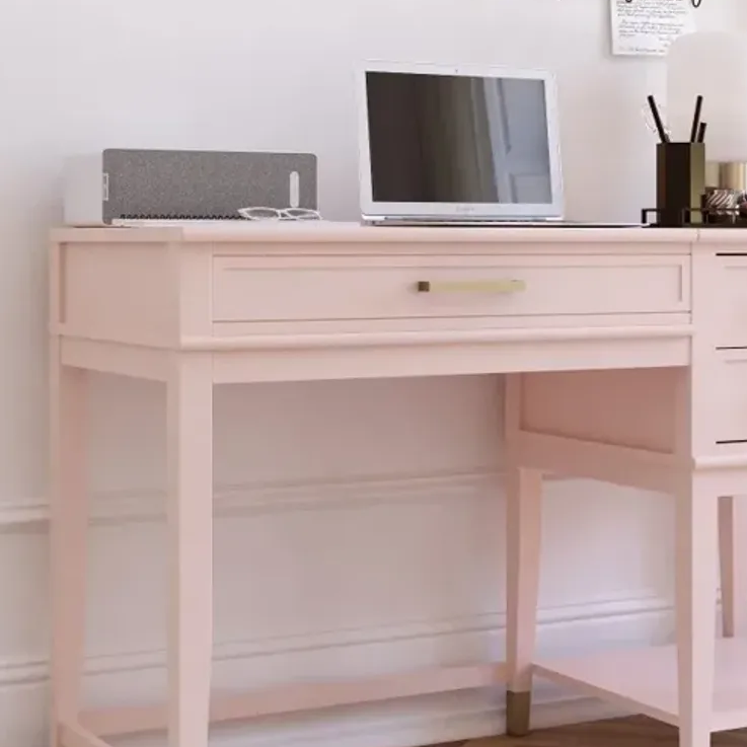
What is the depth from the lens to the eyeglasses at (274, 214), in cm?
227.1
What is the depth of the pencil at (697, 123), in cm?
252.0
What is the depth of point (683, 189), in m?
2.490
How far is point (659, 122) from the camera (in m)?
2.525
